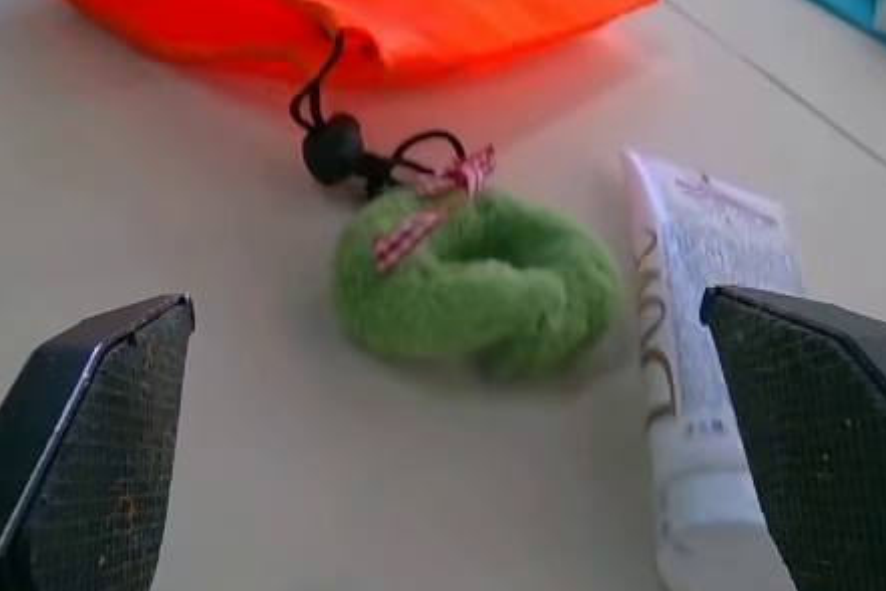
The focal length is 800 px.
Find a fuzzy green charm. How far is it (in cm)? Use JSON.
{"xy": [511, 288], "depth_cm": 17.3}
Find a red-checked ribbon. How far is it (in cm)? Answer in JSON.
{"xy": [467, 175], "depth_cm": 20.3}
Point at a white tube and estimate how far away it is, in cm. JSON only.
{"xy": [702, 232], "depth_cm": 21.5}
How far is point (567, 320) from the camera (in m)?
0.182
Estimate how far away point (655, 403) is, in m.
0.174
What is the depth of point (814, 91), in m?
0.356
